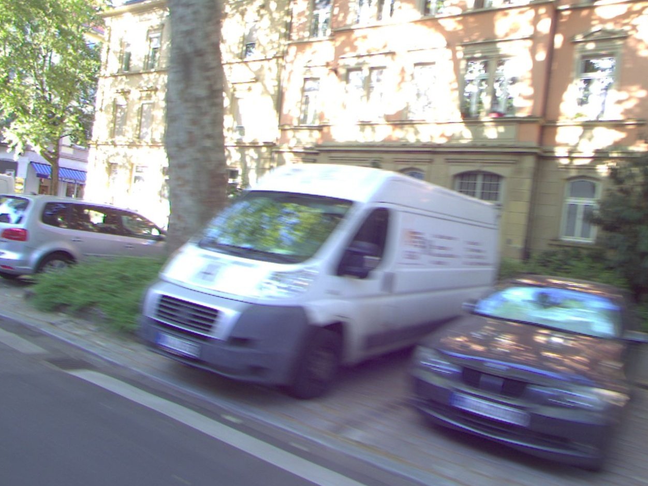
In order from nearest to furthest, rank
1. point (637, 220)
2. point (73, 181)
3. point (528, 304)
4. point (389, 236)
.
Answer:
point (528, 304), point (389, 236), point (637, 220), point (73, 181)

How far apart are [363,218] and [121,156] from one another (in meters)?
27.1

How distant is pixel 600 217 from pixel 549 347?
10599 mm

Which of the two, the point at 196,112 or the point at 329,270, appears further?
the point at 196,112

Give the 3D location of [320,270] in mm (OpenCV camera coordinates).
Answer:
(-24, 258, 4933)

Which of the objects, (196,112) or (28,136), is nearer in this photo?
(196,112)

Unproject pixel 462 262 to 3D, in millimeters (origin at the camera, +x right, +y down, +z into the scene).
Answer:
(2114, 291, 7555)

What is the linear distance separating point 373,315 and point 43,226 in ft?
22.4

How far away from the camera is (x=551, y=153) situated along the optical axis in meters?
15.3

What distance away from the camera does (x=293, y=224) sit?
7020 mm

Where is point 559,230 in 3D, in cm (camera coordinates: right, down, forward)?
(732, -39, 1518)

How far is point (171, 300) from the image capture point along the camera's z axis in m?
5.03

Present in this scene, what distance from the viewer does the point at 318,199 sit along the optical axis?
578cm

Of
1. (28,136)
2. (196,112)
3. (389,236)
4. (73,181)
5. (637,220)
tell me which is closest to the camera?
(389,236)

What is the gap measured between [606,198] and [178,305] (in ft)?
41.2

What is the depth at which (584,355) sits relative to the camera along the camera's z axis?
4.17m

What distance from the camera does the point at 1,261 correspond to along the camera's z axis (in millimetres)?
9318

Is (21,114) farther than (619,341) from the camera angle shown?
Yes

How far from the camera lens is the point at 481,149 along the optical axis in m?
16.1

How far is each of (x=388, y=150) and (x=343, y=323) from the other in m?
13.8

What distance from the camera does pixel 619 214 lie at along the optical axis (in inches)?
446

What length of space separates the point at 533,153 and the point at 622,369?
40.0 ft

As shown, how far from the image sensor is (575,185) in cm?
1555
